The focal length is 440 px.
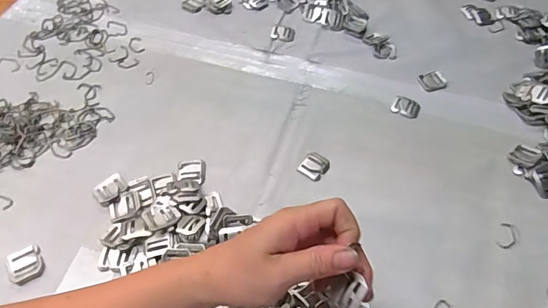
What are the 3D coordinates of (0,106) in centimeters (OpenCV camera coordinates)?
(-34.8, -6.0, 56.1)

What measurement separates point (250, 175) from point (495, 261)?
0.277 metres

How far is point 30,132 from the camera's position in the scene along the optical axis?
53.7cm

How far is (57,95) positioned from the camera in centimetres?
58.1

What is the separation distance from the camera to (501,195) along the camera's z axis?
20.08 inches

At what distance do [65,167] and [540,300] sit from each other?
1.729 feet

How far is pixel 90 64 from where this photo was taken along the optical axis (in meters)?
0.621

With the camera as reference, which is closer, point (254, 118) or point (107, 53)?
point (254, 118)

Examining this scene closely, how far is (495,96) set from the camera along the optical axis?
0.611m

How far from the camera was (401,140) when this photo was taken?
1.809 ft

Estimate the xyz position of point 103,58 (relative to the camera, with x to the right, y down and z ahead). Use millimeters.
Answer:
(-243, -137, 629)

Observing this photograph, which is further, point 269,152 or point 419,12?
point 419,12

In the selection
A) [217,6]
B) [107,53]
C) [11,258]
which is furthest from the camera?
[217,6]

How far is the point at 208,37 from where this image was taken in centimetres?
66.9

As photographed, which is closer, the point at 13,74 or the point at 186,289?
the point at 186,289

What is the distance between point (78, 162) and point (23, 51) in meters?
0.234

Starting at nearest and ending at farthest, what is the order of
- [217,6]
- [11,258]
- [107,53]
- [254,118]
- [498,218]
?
[11,258]
[498,218]
[254,118]
[107,53]
[217,6]

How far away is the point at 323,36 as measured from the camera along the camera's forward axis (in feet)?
2.231

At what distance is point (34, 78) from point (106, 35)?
12.1cm

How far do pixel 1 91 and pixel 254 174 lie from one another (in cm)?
36.3

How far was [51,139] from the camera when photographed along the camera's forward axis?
0.534m

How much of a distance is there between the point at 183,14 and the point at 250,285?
1.730 ft

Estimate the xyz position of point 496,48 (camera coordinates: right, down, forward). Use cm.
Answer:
(34.3, -16.2, 68.0)
